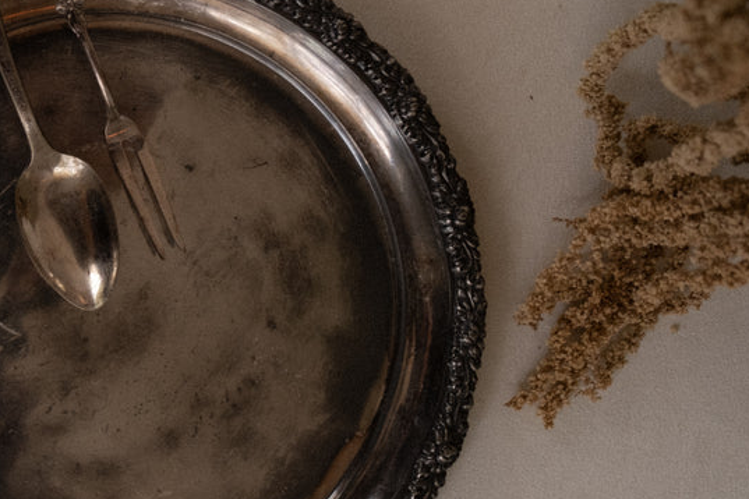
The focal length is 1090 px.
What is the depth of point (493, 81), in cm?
37.4
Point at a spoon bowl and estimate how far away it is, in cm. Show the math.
Position in the image: (67, 227)
Edges: (43, 149), (94, 308)
Apparent size = √((94 - 43)² + (308 - 149)²) = 167 px
Actual size ≈ 5.4 cm
Distance = focal length × actual size / apparent size = 1090 × 5.4 / 167 = 35.2 cm
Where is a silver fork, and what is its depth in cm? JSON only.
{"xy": [73, 11], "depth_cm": 35.0}
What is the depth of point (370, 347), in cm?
35.9
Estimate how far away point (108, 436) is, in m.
0.356
